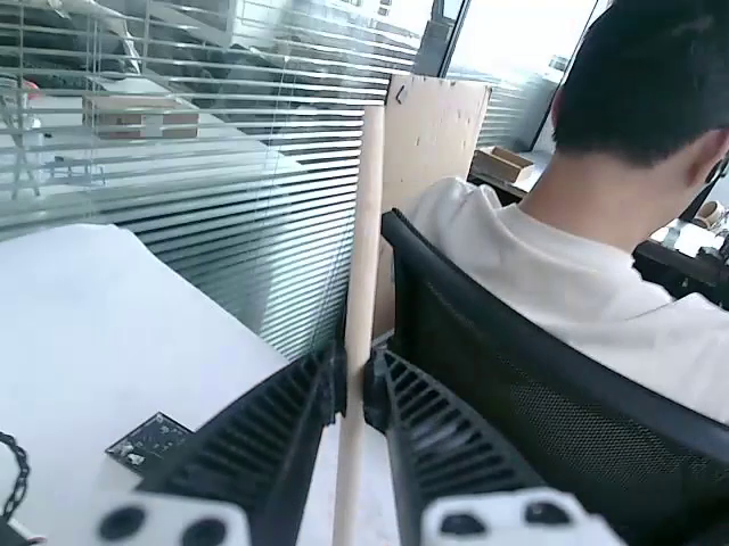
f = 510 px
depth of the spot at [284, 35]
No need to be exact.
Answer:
about 92 centimeters
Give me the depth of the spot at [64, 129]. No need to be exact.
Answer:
about 71 centimeters
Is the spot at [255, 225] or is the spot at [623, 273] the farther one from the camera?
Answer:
the spot at [255, 225]
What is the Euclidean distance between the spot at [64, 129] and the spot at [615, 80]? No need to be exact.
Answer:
about 69 centimeters
